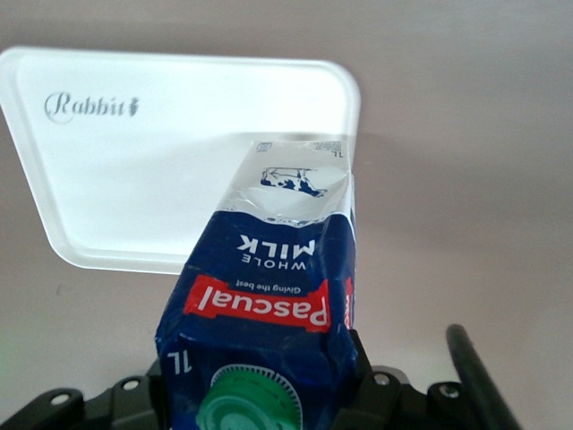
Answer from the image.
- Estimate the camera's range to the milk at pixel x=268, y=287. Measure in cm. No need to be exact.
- About 14 cm.
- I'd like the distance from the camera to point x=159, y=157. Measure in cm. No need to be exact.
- About 32 cm.
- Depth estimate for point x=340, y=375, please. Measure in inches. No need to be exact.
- About 4 in.
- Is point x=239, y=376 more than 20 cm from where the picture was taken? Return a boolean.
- False
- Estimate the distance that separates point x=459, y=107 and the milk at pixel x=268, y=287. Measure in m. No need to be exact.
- About 0.25 m.
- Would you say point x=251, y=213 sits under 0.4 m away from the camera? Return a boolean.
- True
